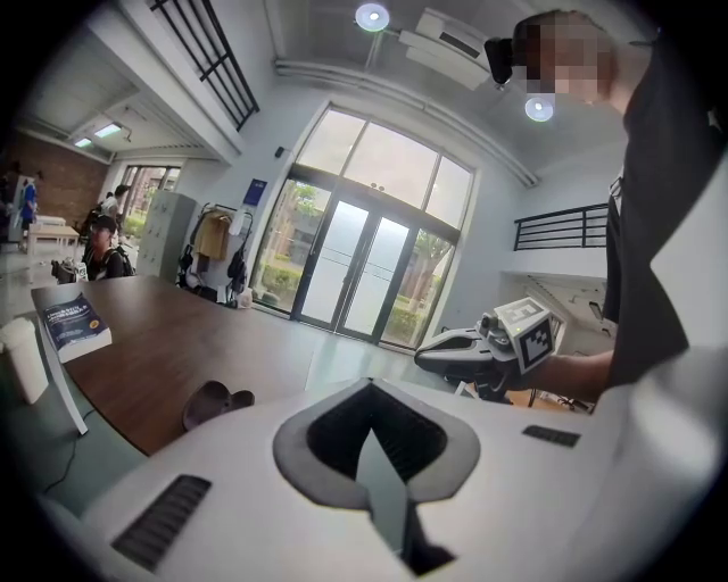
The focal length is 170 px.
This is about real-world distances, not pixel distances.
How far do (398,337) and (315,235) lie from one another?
2448 mm

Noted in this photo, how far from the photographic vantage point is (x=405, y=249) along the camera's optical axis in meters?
3.069

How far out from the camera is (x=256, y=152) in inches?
86.42

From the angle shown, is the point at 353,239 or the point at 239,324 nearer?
the point at 239,324

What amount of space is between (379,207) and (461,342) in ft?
10.296

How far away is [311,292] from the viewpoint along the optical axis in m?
2.967

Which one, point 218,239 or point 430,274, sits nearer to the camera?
point 218,239

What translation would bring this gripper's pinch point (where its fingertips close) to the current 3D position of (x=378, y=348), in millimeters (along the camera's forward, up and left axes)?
(3032, -981, -184)

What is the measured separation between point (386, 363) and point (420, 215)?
269.6 centimetres

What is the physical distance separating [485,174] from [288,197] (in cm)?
407.4

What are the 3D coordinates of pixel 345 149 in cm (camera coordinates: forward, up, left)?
(271.3, 276.5, 43.5)

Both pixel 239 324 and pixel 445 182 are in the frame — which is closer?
pixel 239 324

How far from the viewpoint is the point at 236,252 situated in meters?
2.115

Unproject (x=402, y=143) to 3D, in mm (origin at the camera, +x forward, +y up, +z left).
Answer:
(2832, 3074, -697)

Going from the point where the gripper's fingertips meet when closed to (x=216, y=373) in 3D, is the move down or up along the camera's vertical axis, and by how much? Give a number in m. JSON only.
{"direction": "down", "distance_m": 0.177}

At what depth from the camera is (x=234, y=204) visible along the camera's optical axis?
2.270 metres

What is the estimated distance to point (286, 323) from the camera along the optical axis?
8.891ft

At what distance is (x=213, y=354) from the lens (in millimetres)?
435

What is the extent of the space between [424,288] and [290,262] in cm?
253.3

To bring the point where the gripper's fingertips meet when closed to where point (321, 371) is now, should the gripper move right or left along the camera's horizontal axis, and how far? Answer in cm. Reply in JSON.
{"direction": "left", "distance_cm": 54.4}

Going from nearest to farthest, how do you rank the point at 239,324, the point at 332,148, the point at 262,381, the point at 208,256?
1. the point at 262,381
2. the point at 239,324
3. the point at 208,256
4. the point at 332,148

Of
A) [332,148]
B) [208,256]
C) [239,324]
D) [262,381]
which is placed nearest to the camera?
[262,381]

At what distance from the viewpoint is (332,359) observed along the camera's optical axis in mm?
2181

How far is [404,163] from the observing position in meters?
2.894

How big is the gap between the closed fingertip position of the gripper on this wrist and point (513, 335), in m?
0.178

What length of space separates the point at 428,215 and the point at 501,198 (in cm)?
189.7

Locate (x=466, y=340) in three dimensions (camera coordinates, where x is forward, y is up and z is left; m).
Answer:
(0.244, -0.074, -0.155)
